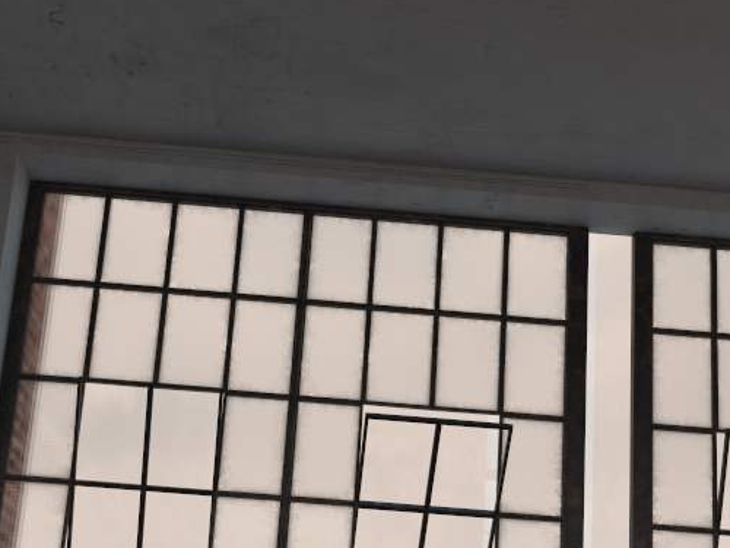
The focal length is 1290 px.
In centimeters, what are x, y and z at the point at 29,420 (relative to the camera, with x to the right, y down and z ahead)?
(-145, 63, 557)

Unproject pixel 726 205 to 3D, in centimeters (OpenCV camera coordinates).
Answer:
(160, -30, 579)

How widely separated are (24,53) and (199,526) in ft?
6.81

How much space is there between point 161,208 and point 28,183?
1.99ft

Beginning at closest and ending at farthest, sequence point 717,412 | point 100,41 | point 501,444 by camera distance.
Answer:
point 100,41
point 501,444
point 717,412

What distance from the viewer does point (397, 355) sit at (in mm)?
5784

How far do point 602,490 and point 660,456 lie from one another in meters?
20.9

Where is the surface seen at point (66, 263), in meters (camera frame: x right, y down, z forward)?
(-1.34, -0.04, 5.83)

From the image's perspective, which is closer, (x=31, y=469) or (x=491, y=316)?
(x=31, y=469)

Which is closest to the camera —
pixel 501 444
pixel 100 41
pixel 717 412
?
pixel 100 41

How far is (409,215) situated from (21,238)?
1.76 m

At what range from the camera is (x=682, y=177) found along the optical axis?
570 centimetres

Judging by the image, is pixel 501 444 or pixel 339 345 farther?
pixel 339 345

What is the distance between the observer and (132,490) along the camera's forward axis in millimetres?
5497

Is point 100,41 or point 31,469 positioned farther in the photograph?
point 31,469

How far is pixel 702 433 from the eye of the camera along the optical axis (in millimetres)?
5756

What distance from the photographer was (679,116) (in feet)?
17.0

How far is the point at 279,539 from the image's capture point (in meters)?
5.43

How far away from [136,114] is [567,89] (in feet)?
5.83

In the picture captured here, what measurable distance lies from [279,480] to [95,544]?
0.84 meters

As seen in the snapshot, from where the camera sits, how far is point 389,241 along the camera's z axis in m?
5.97

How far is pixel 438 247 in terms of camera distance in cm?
597

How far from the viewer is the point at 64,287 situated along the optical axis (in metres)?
5.79
